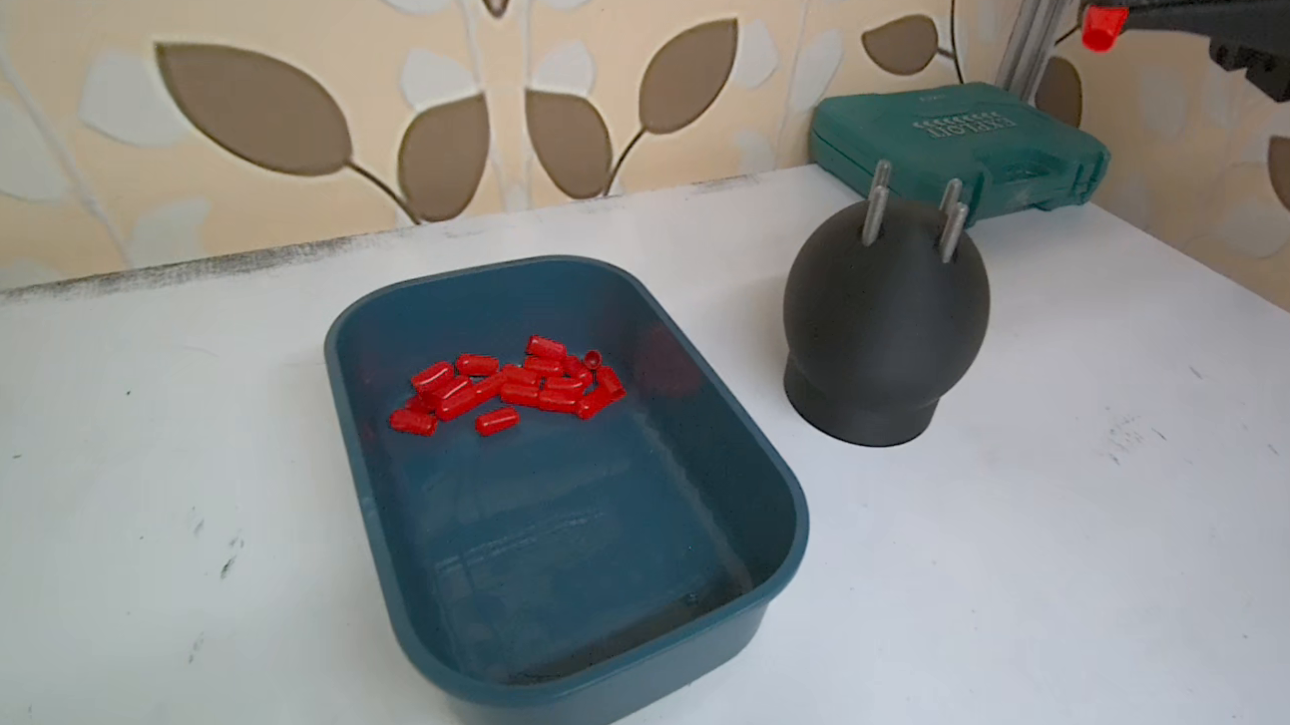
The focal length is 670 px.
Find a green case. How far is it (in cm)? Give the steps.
Position in the image: (970, 134)
Endpoints: (823, 166), (1095, 138)
Size in the image = √((1095 − 823)² + (166 − 138)²) = 273 px
True size ≈ 27.4 cm
Depth = focal length × true size ÷ size in the image = 670 × 27.4 ÷ 273 = 67.2 cm
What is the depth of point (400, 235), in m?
0.510
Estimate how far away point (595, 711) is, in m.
0.250
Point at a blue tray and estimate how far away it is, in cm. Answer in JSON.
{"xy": [585, 553], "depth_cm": 32.7}
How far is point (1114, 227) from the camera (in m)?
0.666
